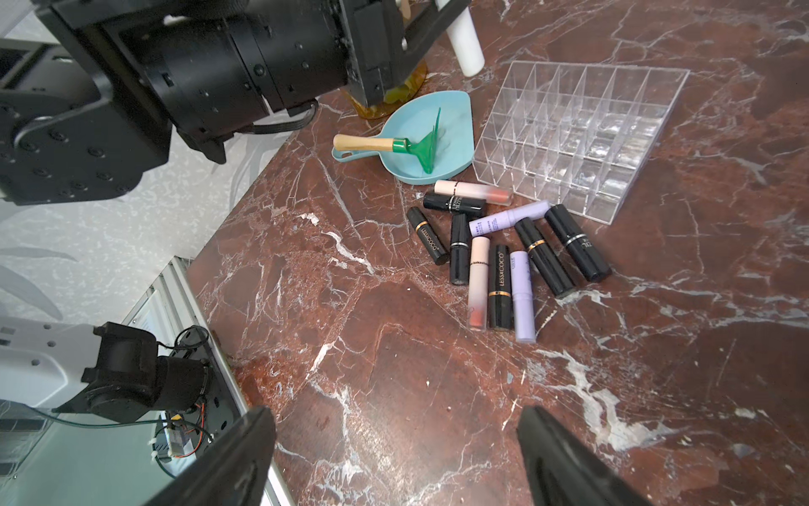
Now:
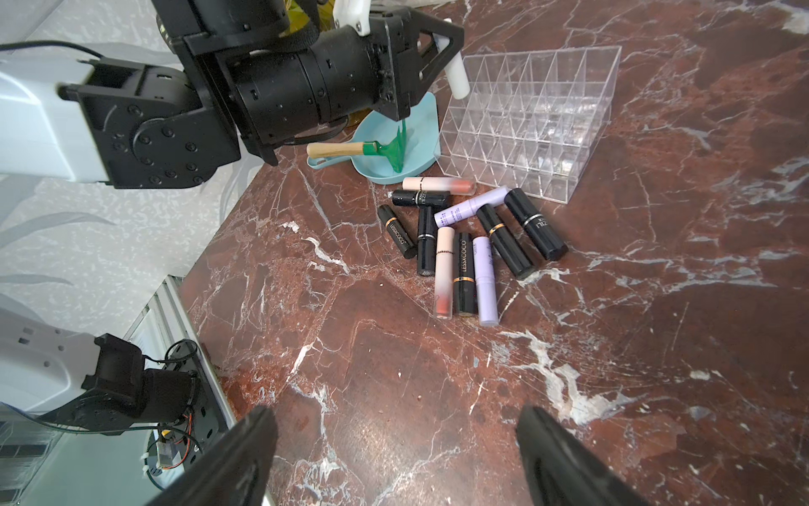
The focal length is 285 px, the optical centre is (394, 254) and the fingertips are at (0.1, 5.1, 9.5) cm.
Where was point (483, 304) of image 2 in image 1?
[520, 320]
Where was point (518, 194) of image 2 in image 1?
[560, 210]
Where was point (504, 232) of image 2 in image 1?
[546, 249]
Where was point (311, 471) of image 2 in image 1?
[332, 472]
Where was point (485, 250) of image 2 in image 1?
[524, 265]
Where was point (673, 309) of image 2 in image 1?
[719, 344]
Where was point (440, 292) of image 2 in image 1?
[474, 304]
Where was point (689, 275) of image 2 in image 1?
[738, 311]
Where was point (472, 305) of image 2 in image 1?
[509, 321]
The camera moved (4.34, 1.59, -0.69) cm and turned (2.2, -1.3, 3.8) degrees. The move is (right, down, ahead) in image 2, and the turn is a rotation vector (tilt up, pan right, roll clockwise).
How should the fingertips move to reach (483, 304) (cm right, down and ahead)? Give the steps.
In image 1: (520, 320)
Lens distortion: small
Without the rotation = (520, 320) rotated by (-2.2, 1.3, -3.8) degrees = (534, 323)
Disparity in x = 534 - 483 = 51 px
Pixels from centre = 534 - 394 = 140 px
Depth = (focal length · move right - pixels from centre · move ahead) / disparity = (285 · 4.34 - 140 · (-0.69)) / 51 = (1236.9 - (-96.6)) / 51 = 1333.5 / 51 = 26.1 cm
Right of the camera ≈ 8.1 cm
Down from the camera ≈ 4.2 cm
Offset = (right, down, depth) - fingertips = (8.1, 4.2, 26.1) - (0.1, 5.1, 9.5) = (8.0, -0.9, 16.6) cm
Would the fingertips close on that exact spot? no
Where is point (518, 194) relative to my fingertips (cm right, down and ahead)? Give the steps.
In image 1: (560, 210)
Lens distortion: small
Without the rotation = (560, 210) rotated by (-2.2, 1.3, -3.8) degrees = (565, 209)
Disparity in x = 565 - 518 = 47 px
Pixels from centre = 565 - 394 = 171 px
Depth = (focal length · move right - pixels from centre · move ahead) / disparity = (285 · 4.34 - 171 · (-0.69)) / 47 = (1236.9 - (-117.99)) / 47 = 1354.89 / 47 = 28.8 cm
Right of the camera ≈ 12.6 cm
Down from the camera ≈ -5.7 cm
Offset = (right, down, depth) - fingertips = (12.6, -5.7, 28.8) - (0.1, 5.1, 9.5) = (12.5, -10.8, 19.3) cm
Would the fingertips close on that exact spot? no
